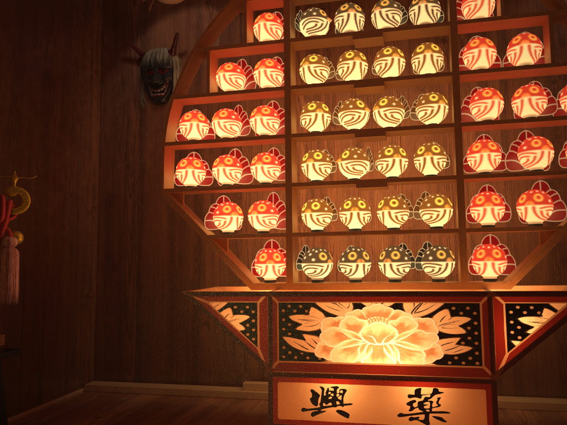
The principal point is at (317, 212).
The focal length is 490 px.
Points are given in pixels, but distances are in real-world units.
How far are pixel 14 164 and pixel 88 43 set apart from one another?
100 cm

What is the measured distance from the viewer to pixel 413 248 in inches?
104

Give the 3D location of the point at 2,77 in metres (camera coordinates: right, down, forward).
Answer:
(-1.52, -0.65, 2.35)

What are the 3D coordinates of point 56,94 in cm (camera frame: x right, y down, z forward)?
(-145, -66, 272)

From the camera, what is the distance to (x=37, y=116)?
8.46ft

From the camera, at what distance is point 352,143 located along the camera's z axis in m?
2.76

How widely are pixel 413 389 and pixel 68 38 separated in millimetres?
2651

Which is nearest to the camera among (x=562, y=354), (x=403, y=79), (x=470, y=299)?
(x=470, y=299)

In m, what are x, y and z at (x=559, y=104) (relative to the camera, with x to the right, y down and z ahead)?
(1.04, -0.46, 2.10)

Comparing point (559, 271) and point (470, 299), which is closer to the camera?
point (470, 299)

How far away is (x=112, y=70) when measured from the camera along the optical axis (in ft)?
10.2

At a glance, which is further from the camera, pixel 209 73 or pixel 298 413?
pixel 209 73

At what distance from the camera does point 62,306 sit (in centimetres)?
271

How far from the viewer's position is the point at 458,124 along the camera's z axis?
6.68 feet

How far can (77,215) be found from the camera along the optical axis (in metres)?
2.85

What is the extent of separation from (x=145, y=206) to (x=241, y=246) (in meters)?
0.67

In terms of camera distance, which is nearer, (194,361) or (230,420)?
(230,420)

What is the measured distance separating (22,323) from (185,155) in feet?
4.05

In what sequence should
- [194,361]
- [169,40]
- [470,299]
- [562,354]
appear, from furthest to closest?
[169,40] > [194,361] > [562,354] > [470,299]

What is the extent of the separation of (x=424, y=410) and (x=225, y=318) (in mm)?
867

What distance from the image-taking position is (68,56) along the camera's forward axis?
2829 millimetres

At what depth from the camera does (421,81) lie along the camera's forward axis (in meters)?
2.12

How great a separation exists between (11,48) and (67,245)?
1062 mm
